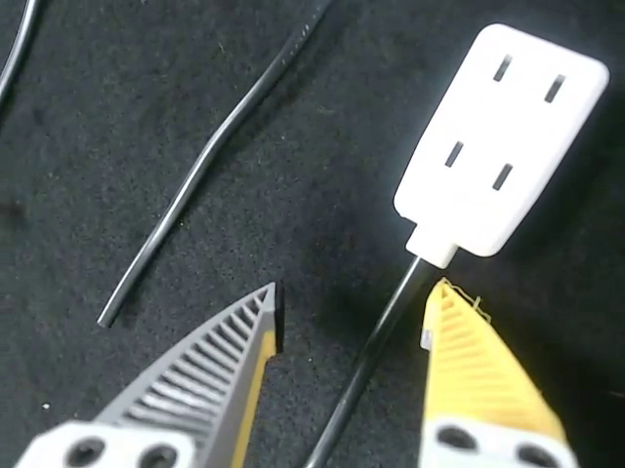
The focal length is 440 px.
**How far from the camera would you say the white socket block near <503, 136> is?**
Around 10.4 centimeters.

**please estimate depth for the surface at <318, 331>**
Its depth is about 13.5 centimeters.

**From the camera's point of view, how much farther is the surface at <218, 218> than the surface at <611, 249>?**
The surface at <218, 218> is farther by 3.4 centimeters.

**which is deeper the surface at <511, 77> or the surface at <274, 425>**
The surface at <274, 425> is deeper.

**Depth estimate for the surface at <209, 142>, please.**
Approximately 14.1 centimeters.

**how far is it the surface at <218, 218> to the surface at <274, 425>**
approx 6.8 centimeters

